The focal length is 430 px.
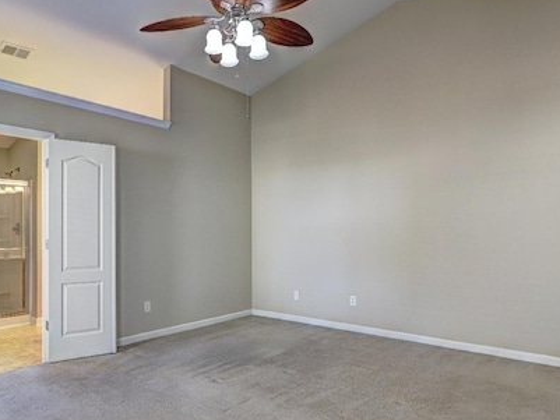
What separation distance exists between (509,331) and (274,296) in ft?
9.38

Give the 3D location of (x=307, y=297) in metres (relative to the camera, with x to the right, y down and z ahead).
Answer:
(0.36, 1.22, 5.91)

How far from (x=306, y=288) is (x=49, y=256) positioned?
3.37 m

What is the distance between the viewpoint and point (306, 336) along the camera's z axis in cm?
515

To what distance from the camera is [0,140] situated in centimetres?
618

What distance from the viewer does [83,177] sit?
4120 mm

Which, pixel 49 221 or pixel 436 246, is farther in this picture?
pixel 436 246

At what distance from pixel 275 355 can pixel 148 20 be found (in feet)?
12.1

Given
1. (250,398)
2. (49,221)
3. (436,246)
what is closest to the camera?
(250,398)

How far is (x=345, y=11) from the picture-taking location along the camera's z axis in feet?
17.3

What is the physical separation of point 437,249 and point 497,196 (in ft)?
2.61

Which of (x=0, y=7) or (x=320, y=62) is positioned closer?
(x=0, y=7)

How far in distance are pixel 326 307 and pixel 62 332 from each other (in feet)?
10.9

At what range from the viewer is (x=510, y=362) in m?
4.49

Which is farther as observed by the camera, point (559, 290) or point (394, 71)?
point (394, 71)

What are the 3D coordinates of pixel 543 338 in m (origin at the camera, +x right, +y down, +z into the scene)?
(2.52, 1.27, 4.50)

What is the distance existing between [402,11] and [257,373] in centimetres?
439

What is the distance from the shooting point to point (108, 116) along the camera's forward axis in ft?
15.0

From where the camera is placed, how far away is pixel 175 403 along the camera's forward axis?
300 centimetres

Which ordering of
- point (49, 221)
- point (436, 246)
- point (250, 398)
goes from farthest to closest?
1. point (436, 246)
2. point (49, 221)
3. point (250, 398)

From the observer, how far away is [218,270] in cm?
586

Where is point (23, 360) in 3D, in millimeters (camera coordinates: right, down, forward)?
(-2597, 1526, 3901)

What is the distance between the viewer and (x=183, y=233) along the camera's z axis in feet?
17.6
